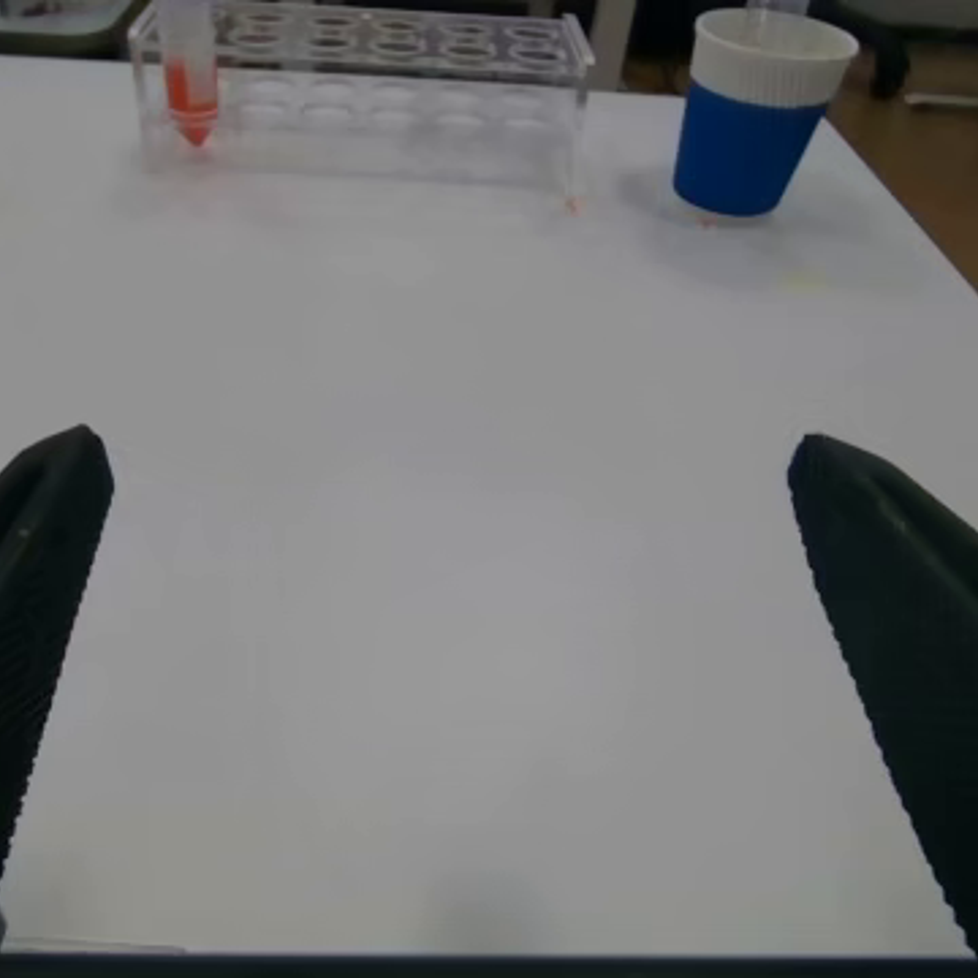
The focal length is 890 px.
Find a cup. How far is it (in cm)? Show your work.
Pixel: (767, 80)
Edge pixels: (687, 104), (816, 122)
Apparent size = sqrt((816 - 687)^2 + (122 - 104)^2) = 130 px
Real size ≈ 6.4 cm
Distance from the camera = focal length * real size / apparent size = 890 * 6.4 / 130 = 43.8 cm
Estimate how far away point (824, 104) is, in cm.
44.0
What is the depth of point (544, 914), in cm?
21.9
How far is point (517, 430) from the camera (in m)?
0.35
